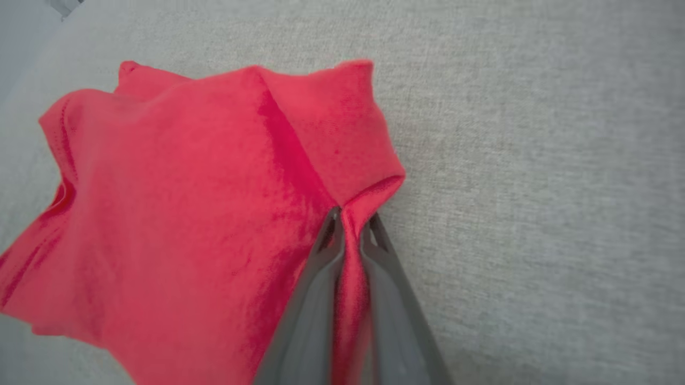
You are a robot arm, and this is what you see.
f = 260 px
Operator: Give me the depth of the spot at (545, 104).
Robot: Approx. 11.1 centimeters.
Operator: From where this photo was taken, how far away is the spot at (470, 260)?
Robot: Approx. 10.1 centimeters.
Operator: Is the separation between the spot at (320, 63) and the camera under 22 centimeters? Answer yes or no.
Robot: Yes.
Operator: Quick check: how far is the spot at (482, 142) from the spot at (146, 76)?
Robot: Approx. 20.3 centimeters.
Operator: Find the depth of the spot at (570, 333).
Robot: Approx. 8.6 centimeters.
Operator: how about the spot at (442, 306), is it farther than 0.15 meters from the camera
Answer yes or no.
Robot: No.
